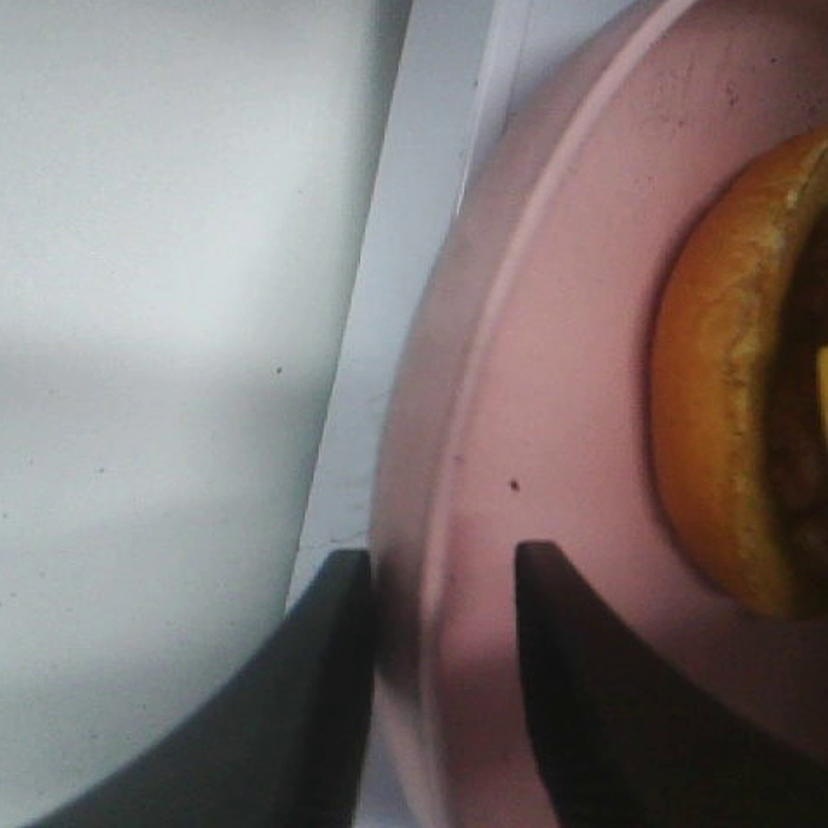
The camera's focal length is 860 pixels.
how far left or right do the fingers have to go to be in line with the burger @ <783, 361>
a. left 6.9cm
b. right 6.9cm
b. right 6.9cm

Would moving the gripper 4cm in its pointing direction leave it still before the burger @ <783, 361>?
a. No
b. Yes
b. Yes

